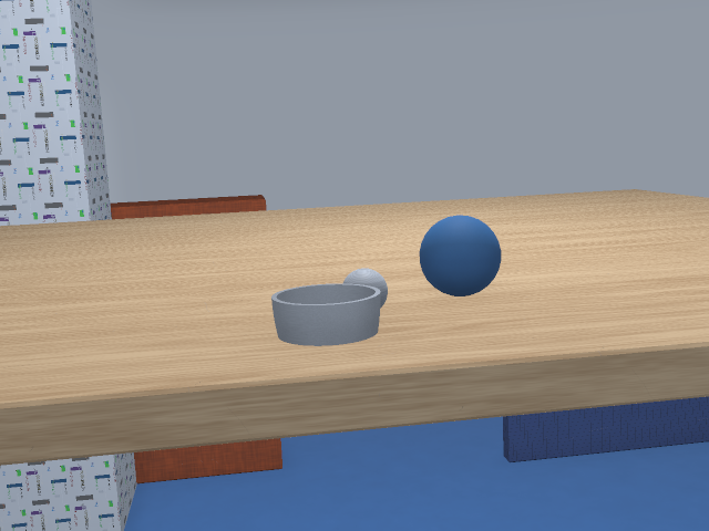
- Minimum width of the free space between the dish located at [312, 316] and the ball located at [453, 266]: 69 millimetres
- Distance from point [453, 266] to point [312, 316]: 131 millimetres
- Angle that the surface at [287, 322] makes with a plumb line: 6 deg
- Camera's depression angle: 9 deg
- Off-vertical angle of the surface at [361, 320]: 6 deg
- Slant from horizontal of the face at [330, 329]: 83 deg
